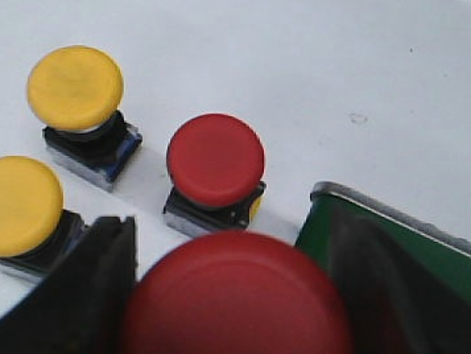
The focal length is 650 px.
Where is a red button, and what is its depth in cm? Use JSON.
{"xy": [215, 153], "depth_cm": 24.9}
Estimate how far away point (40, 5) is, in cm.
36.3
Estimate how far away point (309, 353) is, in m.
0.099
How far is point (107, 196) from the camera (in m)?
0.317
